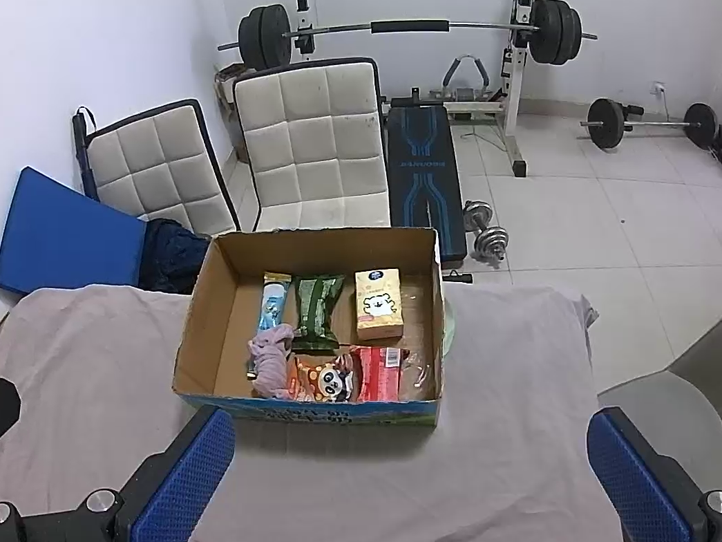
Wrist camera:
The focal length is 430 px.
Input: Which one's further back, the barbell rack or the open cardboard box?
a. the open cardboard box
b. the barbell rack
Output: b
Input: How much distance separates the camera from the red packet located at x=378, y=375?
a. 520 mm
b. 263 mm
c. 1030 mm
Output: a
Input: Tell me the width of the yellow carton in the real world.
a. 105 mm
b. 60 mm
c. 183 mm
Output: b
Input: Distance of the pink cloth from the lens?
a. 323 mm
b. 514 mm
c. 821 mm
Output: b
Input: how long the yellow carton in real life
a. 61 mm
b. 96 mm
Output: b
Input: How long would a straight line from the panda packet located at x=327, y=381 to the green pouch located at x=314, y=312 be?
a. 37 mm
b. 62 mm
c. 102 mm
Output: c
